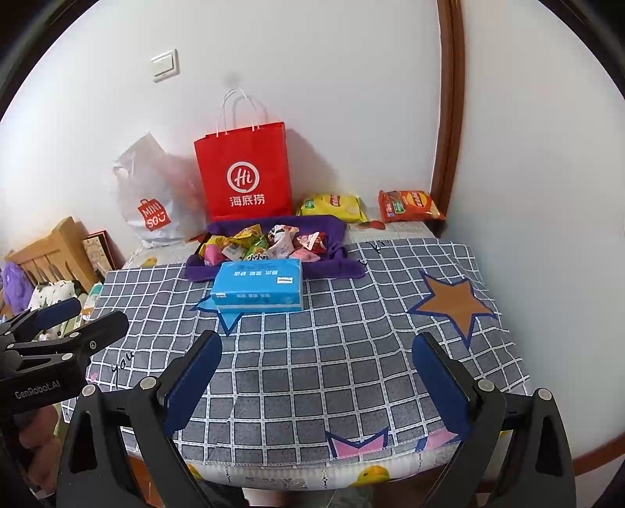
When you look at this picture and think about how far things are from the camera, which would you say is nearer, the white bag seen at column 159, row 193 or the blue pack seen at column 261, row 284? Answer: blue pack
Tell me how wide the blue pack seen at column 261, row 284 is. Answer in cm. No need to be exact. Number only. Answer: 9
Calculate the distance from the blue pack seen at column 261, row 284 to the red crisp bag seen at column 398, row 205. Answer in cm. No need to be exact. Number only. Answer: 47
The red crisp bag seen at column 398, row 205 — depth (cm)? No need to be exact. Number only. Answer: 66
